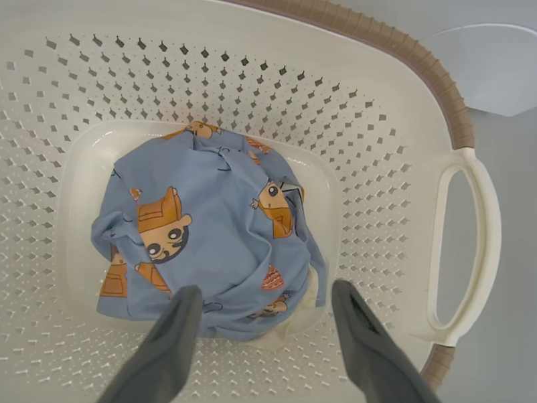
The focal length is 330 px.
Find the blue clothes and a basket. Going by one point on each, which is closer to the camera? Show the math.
Blue clothes: at (217, 227), depth ~ 23.8 cm
Basket: at (398, 61), depth ~ 18.0 cm
Depths: 18.0 < 23.8
Closer to the camera: basket
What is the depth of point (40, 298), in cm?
24.0
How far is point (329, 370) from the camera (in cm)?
23.3
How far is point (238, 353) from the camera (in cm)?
26.0
